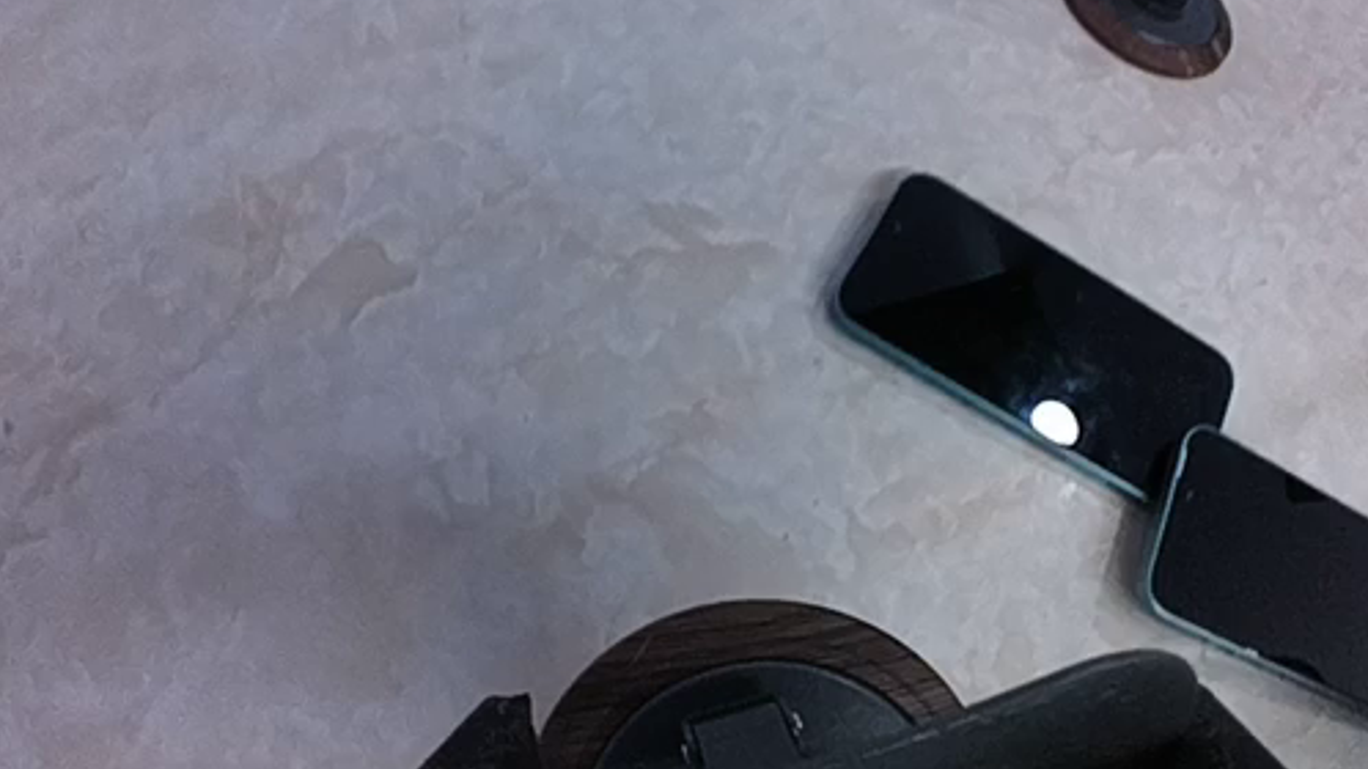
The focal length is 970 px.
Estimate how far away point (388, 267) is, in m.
0.30
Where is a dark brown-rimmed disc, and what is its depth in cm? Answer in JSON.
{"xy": [1157, 15], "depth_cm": 42.6}
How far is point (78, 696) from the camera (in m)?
0.20
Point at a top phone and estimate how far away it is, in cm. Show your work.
Position in the image: (954, 292)
Edges: (870, 240), (1185, 430)
Apparent span = sqrt((1185 - 870)^2 + (430 - 240)^2) = 368 px
Physical span: about 13.0 cm
Depth = focal length * physical span / apparent span = 970 * 13.0 / 368 = 34.3 cm
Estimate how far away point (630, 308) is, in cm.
30.9
